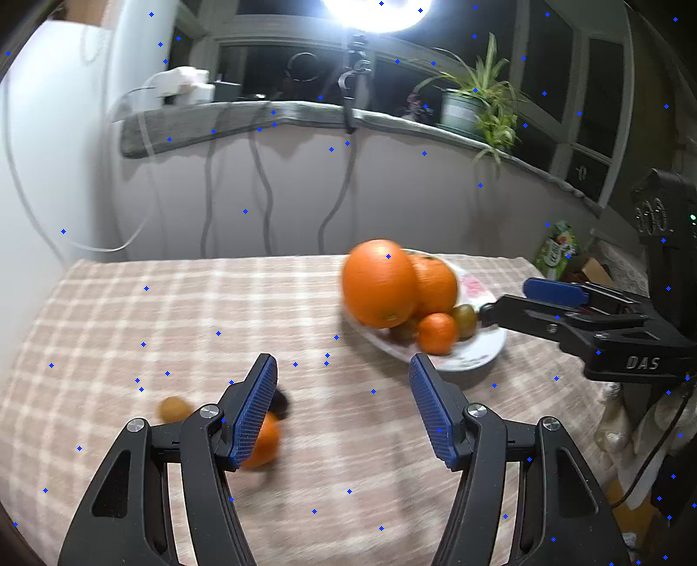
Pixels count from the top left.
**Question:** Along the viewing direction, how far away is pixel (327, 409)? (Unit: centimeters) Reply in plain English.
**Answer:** Somewhere near 18.4 cm.

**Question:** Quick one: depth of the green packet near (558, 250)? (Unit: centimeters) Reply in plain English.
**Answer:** It's about 65.9 cm away.

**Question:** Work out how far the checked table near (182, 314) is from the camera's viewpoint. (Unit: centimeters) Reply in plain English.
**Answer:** 23.0 cm.

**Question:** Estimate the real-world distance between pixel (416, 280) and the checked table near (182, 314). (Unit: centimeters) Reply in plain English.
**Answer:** My estimate is 21.9 cm.

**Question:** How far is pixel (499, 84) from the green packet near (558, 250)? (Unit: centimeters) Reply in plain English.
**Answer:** About 54.4 cm, straight-line.

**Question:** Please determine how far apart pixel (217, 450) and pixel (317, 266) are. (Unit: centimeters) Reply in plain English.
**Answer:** Just about 28.0 cm.

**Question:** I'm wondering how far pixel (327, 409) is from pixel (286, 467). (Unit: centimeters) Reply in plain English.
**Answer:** Estimated: 5.6 cm.

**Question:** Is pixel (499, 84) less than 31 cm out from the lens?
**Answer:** no

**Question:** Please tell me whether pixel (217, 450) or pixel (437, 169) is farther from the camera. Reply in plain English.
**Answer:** Pixel (437, 169) is deeper.

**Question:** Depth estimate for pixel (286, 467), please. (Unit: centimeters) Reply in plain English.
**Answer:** Somewhere near 14.2 cm.

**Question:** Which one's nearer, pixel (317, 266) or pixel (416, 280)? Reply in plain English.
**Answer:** It's pixel (416, 280).

